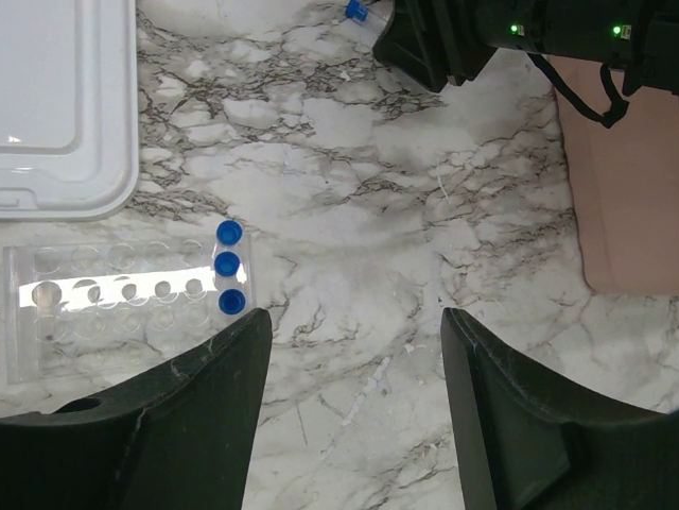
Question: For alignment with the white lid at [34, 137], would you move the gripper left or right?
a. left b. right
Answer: a. left

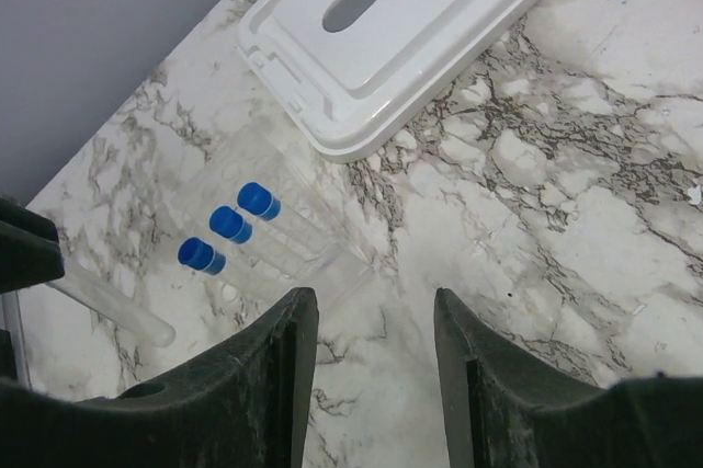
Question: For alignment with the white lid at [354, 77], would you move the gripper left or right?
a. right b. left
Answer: b. left

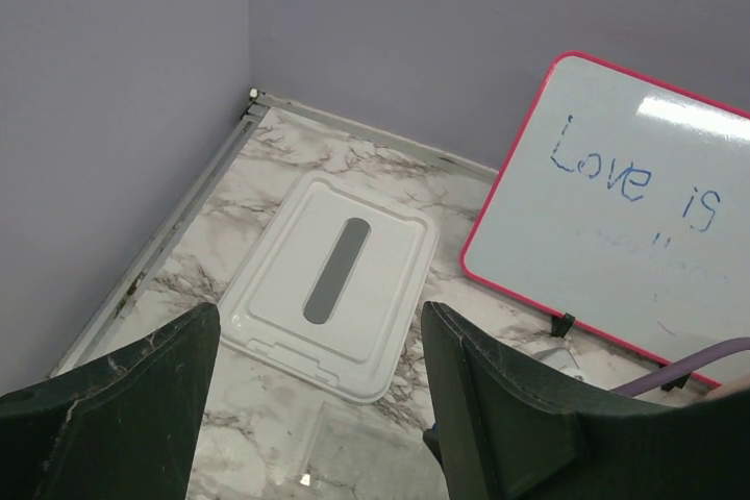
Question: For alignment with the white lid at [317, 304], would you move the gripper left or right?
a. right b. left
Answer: b. left

